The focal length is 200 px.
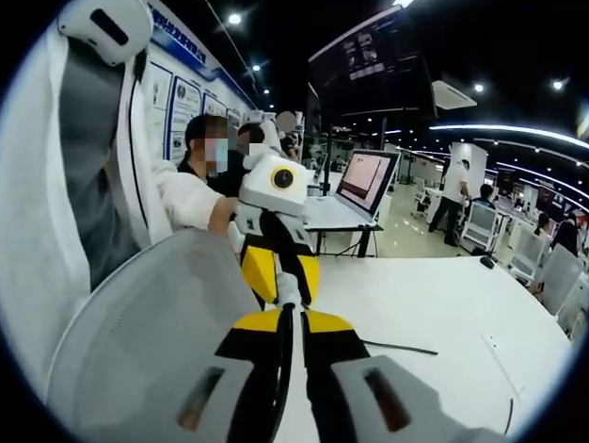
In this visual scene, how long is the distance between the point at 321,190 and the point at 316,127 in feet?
1.726

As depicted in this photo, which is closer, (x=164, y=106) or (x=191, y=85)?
(x=164, y=106)

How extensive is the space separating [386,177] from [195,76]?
257.1 cm

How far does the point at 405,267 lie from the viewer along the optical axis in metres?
0.638

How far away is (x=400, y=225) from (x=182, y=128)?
378.7 centimetres

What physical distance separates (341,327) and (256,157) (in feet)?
0.657

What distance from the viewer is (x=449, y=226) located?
105.84 inches

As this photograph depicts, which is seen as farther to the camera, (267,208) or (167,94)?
(167,94)

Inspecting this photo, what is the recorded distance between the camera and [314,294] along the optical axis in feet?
0.520

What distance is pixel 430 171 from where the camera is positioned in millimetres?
4478

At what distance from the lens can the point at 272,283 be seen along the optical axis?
150mm

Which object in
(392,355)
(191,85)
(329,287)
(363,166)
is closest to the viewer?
(392,355)

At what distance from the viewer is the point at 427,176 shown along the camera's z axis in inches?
178.43

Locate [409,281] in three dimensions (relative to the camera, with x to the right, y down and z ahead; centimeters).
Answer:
(37.9, 19.7, 55.1)

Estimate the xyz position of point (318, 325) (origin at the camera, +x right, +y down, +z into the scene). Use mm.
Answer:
(11, 50, 86)

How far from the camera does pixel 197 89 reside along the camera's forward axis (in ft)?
6.147

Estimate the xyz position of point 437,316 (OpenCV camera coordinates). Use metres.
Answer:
(0.390, 0.257, 0.387)

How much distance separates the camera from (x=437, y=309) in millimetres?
413

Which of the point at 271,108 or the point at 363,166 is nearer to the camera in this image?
the point at 363,166

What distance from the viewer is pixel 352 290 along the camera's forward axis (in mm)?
511

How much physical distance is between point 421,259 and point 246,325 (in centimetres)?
82.8

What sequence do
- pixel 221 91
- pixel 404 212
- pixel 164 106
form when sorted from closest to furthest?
pixel 164 106, pixel 221 91, pixel 404 212

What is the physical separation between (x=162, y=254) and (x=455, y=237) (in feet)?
12.595
